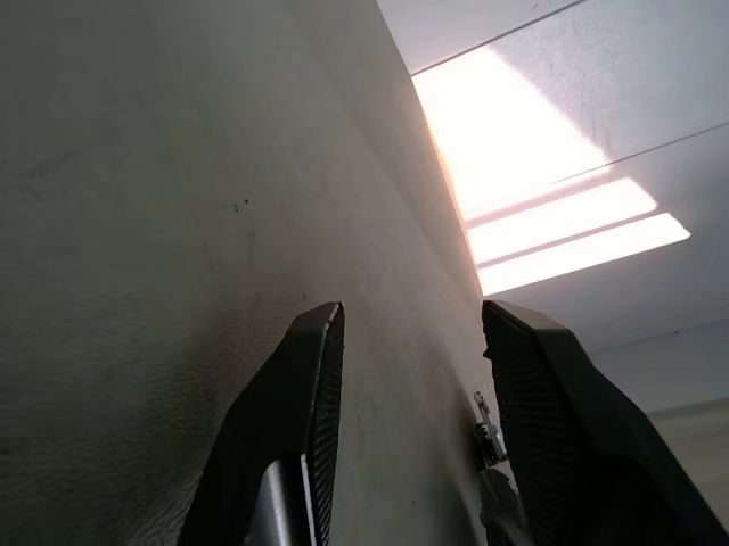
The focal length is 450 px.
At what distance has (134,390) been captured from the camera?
0.247ft

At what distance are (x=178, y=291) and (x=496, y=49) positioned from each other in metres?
0.892

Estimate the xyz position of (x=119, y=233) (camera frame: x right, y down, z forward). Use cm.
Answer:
(-4.6, -0.8, 8.3)

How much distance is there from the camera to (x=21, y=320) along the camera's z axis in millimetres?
63

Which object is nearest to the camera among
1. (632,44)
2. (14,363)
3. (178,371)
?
(14,363)

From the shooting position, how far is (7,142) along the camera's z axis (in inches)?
2.72

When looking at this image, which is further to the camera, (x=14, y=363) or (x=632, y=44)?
(x=632, y=44)

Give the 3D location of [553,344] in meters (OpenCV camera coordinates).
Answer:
(0.032, 0.012, 0.076)

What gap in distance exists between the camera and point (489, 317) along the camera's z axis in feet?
0.344

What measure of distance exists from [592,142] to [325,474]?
1.079m

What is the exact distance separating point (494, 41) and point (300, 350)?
0.888 metres

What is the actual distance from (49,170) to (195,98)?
2.21 inches

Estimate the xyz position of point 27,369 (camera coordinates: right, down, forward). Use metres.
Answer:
(-0.048, 0.013, 0.062)

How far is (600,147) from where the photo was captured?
978 mm

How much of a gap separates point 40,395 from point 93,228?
30mm

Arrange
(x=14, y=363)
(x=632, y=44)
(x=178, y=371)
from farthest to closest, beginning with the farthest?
1. (x=632, y=44)
2. (x=178, y=371)
3. (x=14, y=363)

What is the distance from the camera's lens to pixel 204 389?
0.290 feet

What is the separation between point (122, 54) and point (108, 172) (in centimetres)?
3.4

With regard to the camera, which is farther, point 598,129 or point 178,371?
point 598,129

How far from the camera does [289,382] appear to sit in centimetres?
7.5

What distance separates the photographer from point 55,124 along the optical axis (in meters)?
0.077

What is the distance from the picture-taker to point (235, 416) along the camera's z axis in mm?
71

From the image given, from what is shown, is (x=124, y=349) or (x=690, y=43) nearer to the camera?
(x=124, y=349)
